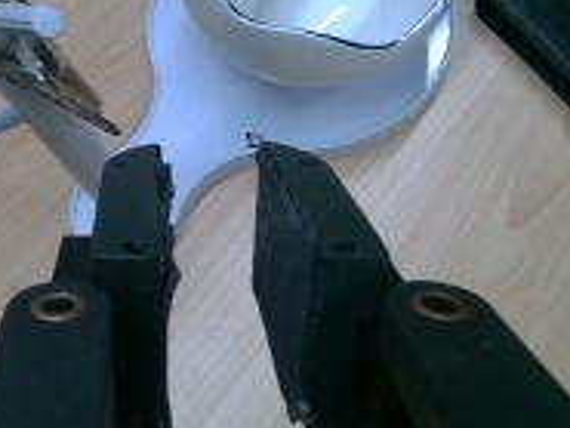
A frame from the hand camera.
Checking: how far is the point at (38, 84) from my camera right now (mm)? A rough figure will do.
Answer: 178
Q: distance between the point at (72, 189) and the point at (352, 130) (mm)? A rough figure will do.
Answer: 152
What is the depth value of the point at (358, 103) (mm)? A rough figure will do.
Answer: 357
What is the distance between the camera and the point at (352, 130) (mm)? A rough figure will do.
Answer: 353
Now find how far the point at (164, 100) is from the point at (143, 124). Answer in mm. A rough figure will do.
Answer: 19
please estimate depth for the point at (143, 124)
Answer in mm. A rough figure will do.
Answer: 352
